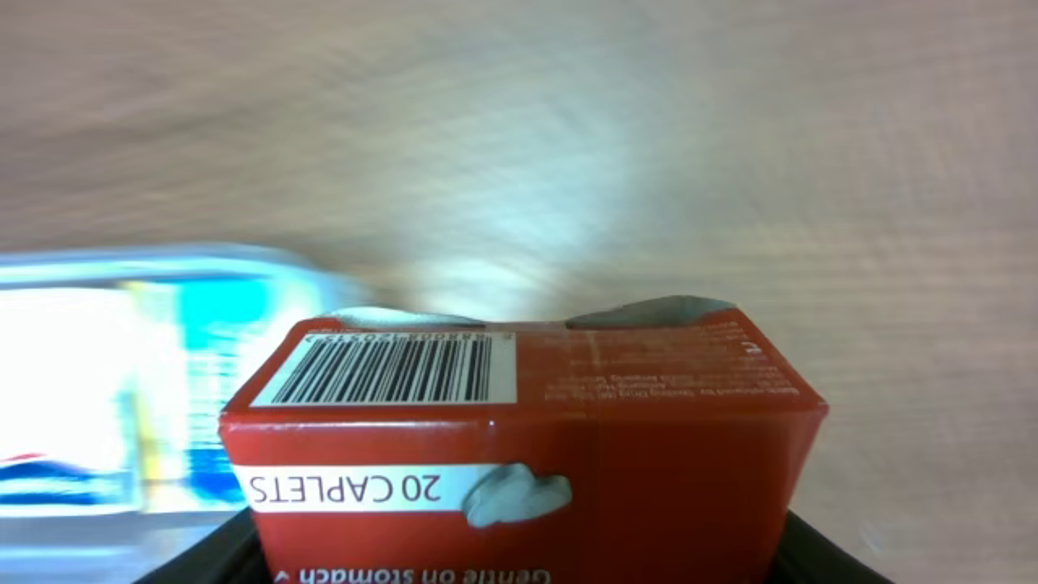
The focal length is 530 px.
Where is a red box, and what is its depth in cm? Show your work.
Position in the image: (542, 453)
Opposite edges: (224, 444), (811, 439)
Apparent size = √((811 - 224)² + (444 - 439)²) = 587 px
Actual size ≈ 6.2 cm
Distance from the camera = focal length × actual size / apparent size = 530 × 6.2 / 587 = 5.6 cm
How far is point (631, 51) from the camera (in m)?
0.268
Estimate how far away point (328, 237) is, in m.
0.284
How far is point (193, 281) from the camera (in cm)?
23.9
